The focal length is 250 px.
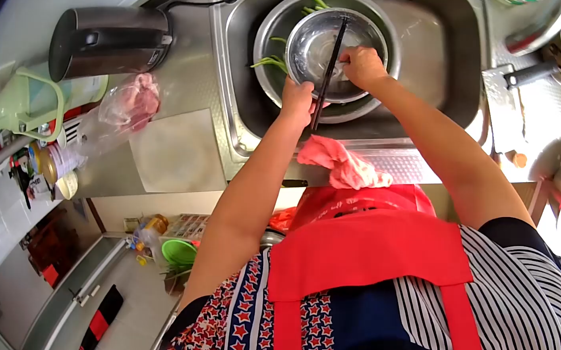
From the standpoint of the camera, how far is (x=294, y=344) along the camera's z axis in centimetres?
15.7

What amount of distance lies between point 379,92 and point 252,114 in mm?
295

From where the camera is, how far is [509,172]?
375mm

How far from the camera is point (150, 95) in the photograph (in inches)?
19.86

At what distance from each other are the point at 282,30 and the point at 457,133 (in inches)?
17.48

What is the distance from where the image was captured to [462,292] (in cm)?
14.1

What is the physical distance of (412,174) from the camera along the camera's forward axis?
448 millimetres

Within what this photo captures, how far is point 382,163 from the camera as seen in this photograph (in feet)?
1.50

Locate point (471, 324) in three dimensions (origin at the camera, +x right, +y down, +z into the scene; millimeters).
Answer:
(137, 111, 114)

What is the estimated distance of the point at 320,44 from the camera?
1.586 feet

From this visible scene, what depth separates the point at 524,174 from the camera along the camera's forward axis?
372 millimetres

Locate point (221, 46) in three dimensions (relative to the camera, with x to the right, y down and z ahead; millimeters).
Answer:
(-133, -264, 448)

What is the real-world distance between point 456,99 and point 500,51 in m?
0.20

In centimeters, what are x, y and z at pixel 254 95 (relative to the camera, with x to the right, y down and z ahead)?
(-6.8, -19.5, 57.6)

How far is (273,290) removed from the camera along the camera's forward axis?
21.8cm

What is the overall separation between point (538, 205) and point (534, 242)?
551mm
